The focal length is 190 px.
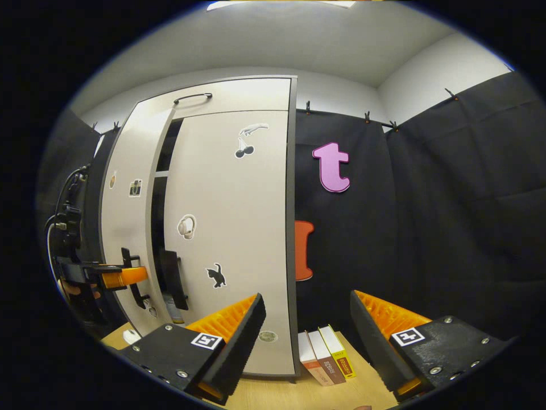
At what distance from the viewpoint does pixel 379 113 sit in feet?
4.541

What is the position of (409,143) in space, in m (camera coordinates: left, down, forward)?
(-0.756, -0.412, 0.756)

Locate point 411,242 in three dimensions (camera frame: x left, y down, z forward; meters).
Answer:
(-0.712, 0.222, 0.722)

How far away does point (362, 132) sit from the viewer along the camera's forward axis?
88.8 cm

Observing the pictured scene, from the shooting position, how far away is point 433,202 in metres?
0.606

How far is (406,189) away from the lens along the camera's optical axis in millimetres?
791

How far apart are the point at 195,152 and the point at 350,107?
162.6cm

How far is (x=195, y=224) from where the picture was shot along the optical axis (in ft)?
1.097

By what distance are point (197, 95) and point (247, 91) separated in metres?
0.144

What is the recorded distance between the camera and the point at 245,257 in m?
0.327

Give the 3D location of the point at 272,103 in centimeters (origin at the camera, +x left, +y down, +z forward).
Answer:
(1.4, -27.9, 37.7)

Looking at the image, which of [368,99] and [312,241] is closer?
[312,241]

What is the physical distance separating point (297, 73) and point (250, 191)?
187.5cm

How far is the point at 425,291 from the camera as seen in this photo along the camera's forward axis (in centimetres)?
54.4

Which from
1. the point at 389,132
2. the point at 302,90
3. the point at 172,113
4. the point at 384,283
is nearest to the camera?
the point at 172,113

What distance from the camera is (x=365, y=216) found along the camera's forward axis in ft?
2.622

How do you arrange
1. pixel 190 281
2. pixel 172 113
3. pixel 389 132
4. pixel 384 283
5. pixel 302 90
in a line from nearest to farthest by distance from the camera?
pixel 190 281 → pixel 172 113 → pixel 384 283 → pixel 389 132 → pixel 302 90

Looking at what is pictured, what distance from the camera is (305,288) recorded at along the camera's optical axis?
2.453 feet

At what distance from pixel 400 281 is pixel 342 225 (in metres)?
0.533

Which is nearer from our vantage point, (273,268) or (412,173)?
(273,268)

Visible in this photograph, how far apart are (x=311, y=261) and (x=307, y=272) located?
6.1cm

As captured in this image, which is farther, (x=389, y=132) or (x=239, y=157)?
(x=389, y=132)

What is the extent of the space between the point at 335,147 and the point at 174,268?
0.893 metres
